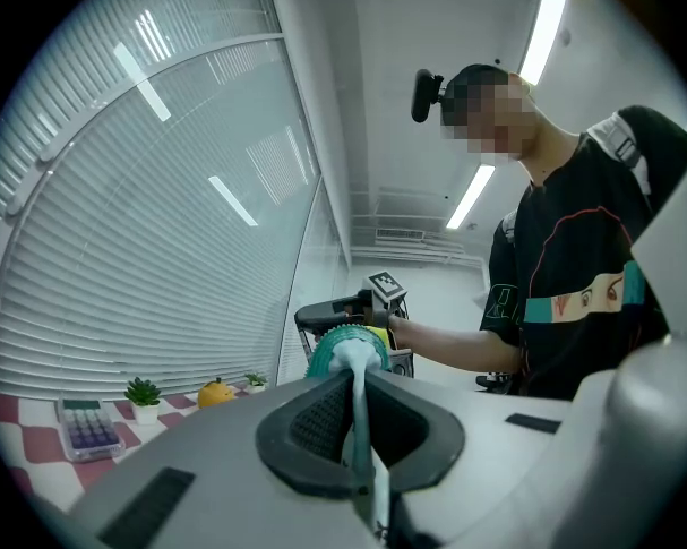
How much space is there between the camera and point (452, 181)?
2125mm

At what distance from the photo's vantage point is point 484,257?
2853 millimetres

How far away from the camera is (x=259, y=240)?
0.728 metres

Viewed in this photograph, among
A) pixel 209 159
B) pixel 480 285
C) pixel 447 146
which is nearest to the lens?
pixel 209 159

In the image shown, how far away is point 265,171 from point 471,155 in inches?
99.37

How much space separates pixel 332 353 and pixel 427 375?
10.944 ft

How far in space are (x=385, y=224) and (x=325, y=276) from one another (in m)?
2.033

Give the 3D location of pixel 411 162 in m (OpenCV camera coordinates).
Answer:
(0.918, -1.557, 2.037)

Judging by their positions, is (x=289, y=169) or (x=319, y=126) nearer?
(x=289, y=169)

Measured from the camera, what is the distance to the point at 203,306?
449mm

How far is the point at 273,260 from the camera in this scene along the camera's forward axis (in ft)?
2.772

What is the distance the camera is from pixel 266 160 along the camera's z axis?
68.7 cm

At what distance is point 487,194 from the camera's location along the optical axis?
1.984 m

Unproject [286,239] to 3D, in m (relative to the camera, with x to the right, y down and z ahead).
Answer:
(-0.327, -0.204, 0.959)

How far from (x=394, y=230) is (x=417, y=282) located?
112.6cm

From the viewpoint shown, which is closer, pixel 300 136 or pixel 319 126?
pixel 300 136

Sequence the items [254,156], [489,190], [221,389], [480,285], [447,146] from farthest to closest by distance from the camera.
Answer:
1. [480,285]
2. [489,190]
3. [447,146]
4. [254,156]
5. [221,389]

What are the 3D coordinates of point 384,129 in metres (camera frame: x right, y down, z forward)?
(0.474, -1.765, 1.702)

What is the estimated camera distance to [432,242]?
301.6 centimetres

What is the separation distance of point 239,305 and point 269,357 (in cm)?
37.4

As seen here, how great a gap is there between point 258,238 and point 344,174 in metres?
1.966

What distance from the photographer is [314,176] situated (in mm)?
1245

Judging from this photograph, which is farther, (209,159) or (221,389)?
(209,159)
